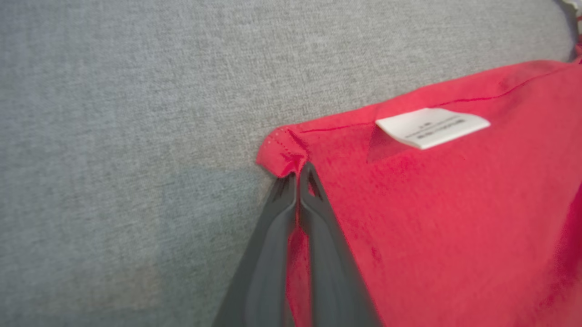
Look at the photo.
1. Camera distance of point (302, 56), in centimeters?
10.5
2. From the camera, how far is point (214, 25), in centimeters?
9.8
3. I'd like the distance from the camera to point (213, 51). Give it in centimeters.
9.7
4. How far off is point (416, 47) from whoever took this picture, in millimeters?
120
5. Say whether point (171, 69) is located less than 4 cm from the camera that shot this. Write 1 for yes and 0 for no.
0
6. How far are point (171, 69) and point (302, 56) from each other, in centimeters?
5.8
